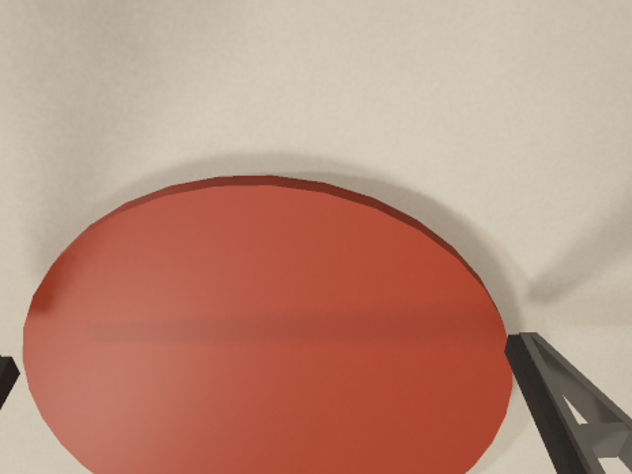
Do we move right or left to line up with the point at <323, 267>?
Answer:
right
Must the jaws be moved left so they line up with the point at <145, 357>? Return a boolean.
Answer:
true
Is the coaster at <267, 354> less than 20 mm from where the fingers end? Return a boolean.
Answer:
true
